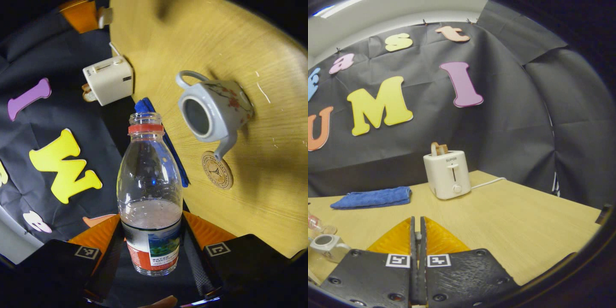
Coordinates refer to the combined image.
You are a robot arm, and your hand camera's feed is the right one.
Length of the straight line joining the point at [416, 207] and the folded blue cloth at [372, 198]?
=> Roughly 19 cm.
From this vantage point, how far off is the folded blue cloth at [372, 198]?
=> Roughly 41 cm.
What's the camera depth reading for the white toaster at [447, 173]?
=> Roughly 42 cm.
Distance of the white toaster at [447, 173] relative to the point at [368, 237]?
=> Roughly 30 cm.
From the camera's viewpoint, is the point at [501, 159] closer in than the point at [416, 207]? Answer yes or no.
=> No.
